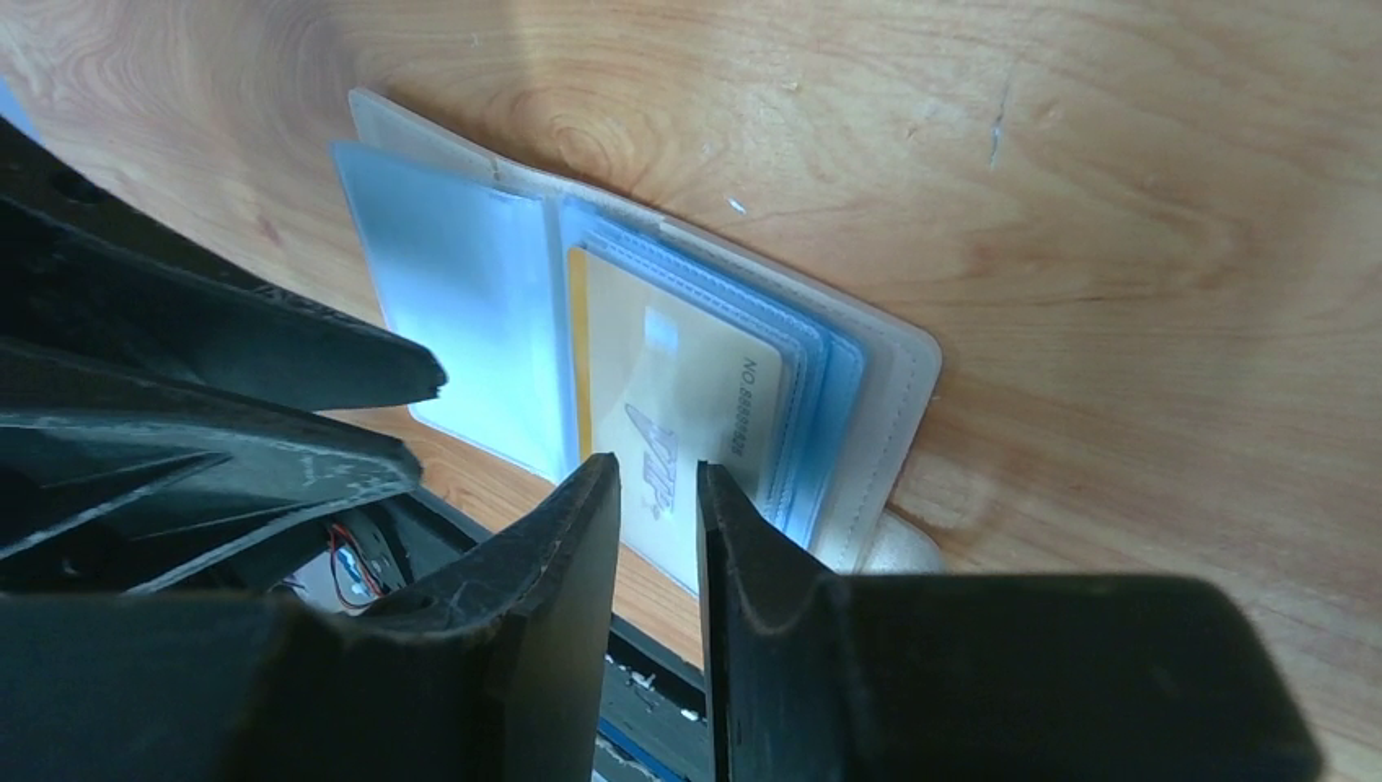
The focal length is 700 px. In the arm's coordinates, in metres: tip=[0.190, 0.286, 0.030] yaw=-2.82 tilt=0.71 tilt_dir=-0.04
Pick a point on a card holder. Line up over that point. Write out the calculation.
Card holder: at (875, 357)
Where the gripper would land: (679, 452)
Gap right in the image ≈ 0.038 m
Gap up in the image ≈ 0.037 m
Image right, in the arm's axes = (cos(yaw), sin(yaw)) = (cos(-2.82), sin(-2.82)) = (-0.949, -0.316)
Image up, in the arm's axes = (-sin(yaw), cos(yaw)) = (0.316, -0.949)
Move = gap right * image right + gap up * image up = 0.038 * (-0.949, -0.316) + 0.037 * (0.316, -0.949) = (-0.024, -0.047) m
Target = tip + move = (0.190, 0.286) + (-0.024, -0.047) = (0.166, 0.239) m
Length of the move = sqrt((-0.024)^2 + (-0.047)^2) = 0.053 m
Already lined up (within 0.02 m)? 0.053 >= 0.02, so no
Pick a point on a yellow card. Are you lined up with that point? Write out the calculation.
Yellow card: at (678, 375)
Where the gripper would land: (679, 452)
Gap right in the image ≈ 0.001 m
Gap up in the image ≈ 0.021 m
Image right, in the arm's axes = (cos(yaw), sin(yaw)) = (cos(-2.82), sin(-2.82)) = (-0.949, -0.316)
Image up, in the arm's axes = (-sin(yaw), cos(yaw)) = (0.316, -0.949)
Move = gap right * image right + gap up * image up = 0.001 * (-0.949, -0.316) + 0.021 * (0.316, -0.949) = (0.006, -0.020) m
Target = tip + move = (0.190, 0.286) + (0.006, -0.020) = (0.196, 0.266) m
Length of the move = sqrt(0.006^2 + (-0.020)^2) = 0.021 m
Lined up (within 0.02 m)? 0.021 >= 0.02, so no
